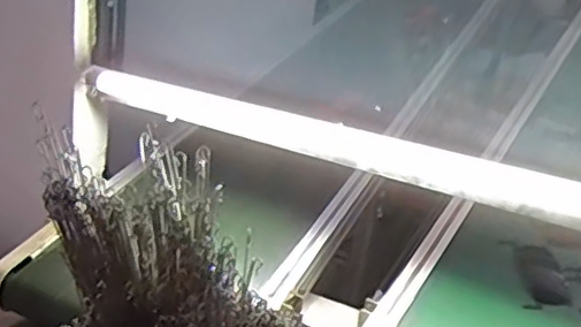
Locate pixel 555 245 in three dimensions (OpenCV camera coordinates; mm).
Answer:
(465, 148, 1273)

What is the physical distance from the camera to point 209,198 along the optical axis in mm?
703

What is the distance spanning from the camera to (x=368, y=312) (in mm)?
1129

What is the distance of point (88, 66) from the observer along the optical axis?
4.415 ft

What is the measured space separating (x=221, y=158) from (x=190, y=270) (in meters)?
0.727

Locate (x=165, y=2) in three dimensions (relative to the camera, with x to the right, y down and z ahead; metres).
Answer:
(-0.284, -0.360, 1.544)

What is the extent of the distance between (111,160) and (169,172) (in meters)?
0.860

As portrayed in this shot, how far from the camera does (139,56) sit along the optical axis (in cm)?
147.2

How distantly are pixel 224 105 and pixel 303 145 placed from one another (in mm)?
172

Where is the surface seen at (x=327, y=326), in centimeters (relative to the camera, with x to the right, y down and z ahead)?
(6.7, 30.3, 127.5)

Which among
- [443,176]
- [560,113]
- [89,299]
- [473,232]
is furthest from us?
[560,113]

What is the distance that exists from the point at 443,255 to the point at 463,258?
0.111ft

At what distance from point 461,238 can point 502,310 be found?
0.589ft

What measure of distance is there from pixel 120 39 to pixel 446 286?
77.2 cm

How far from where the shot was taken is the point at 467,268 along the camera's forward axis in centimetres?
121.6

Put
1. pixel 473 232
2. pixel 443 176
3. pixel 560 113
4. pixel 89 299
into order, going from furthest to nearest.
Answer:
pixel 560 113 > pixel 473 232 > pixel 443 176 > pixel 89 299

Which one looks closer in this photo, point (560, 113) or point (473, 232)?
point (473, 232)

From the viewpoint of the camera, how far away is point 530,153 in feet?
6.939

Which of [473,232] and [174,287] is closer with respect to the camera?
[174,287]

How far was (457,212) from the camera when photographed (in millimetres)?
1339

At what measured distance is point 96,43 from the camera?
4.382 ft

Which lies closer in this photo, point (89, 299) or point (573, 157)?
point (89, 299)

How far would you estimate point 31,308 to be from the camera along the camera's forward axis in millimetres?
1175
